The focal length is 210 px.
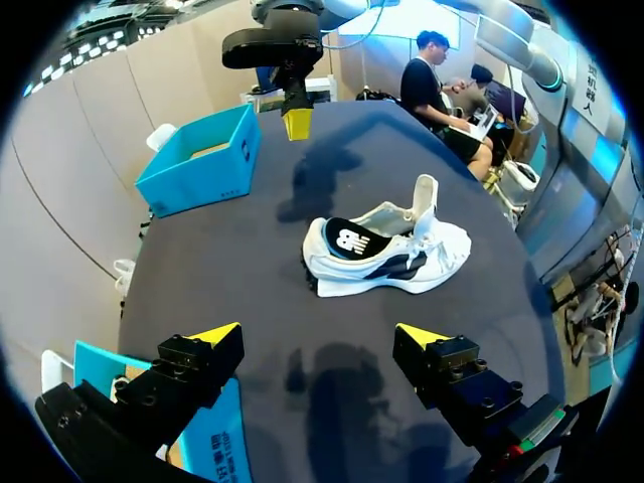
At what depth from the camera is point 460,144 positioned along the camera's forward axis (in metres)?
1.037

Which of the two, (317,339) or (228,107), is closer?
(317,339)

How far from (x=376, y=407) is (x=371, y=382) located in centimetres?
3.9

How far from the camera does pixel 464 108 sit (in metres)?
1.260

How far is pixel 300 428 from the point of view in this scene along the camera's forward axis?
21.5 cm

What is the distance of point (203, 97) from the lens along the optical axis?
6.014 ft

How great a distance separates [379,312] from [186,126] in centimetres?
86.3

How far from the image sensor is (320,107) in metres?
0.843

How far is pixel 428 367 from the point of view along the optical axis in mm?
64

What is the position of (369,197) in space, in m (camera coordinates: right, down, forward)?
(0.110, -0.107, 0.453)

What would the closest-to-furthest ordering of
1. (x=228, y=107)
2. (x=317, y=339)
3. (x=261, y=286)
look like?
1. (x=317, y=339)
2. (x=261, y=286)
3. (x=228, y=107)

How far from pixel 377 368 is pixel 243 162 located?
0.509 meters

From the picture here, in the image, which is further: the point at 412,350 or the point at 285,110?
the point at 285,110

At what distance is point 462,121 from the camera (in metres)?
1.003

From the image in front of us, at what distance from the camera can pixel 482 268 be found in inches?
12.87

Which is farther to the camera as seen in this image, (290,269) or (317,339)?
(290,269)

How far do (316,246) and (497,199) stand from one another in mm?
1814

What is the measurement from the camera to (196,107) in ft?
6.077

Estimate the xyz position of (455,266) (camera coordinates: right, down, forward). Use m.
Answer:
(0.217, 0.032, 0.291)

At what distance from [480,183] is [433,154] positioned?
0.578ft

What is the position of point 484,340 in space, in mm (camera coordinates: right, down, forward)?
(276, 158, 251)

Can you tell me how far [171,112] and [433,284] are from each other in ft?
9.278

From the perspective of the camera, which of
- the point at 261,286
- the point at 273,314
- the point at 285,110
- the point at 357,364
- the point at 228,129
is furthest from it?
the point at 228,129
